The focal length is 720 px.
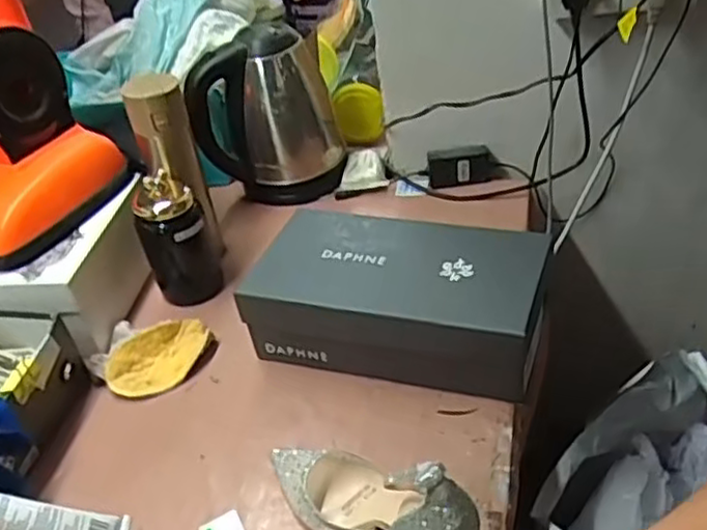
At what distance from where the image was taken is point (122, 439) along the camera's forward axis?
734 millimetres

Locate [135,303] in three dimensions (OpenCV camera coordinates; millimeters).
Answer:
(-265, 48, 893)

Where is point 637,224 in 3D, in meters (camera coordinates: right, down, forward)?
(0.412, -0.059, 1.023)

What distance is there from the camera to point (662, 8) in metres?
0.802

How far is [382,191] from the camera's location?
39.26 inches

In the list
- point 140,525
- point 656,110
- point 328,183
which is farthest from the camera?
point 328,183

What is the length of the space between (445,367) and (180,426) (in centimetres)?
27.7

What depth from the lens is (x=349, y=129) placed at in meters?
1.092

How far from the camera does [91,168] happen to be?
902 millimetres

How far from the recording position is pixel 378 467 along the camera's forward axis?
0.638m

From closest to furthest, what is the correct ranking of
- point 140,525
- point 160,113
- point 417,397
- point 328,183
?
point 140,525
point 417,397
point 160,113
point 328,183

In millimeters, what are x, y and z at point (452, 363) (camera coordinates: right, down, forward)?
(95, 94, 677)

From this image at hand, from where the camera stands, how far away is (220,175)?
104.3 cm

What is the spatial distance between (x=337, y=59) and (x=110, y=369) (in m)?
0.612

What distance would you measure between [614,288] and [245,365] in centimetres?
60.1

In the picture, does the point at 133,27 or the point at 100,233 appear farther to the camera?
the point at 133,27

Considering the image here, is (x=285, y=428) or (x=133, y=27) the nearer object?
(x=285, y=428)

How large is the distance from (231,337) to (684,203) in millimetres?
663

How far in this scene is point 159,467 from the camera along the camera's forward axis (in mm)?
699

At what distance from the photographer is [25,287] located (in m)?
0.765

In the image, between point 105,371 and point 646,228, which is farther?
point 646,228

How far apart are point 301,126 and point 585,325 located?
0.524 meters

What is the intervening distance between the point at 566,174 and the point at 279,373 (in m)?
0.478
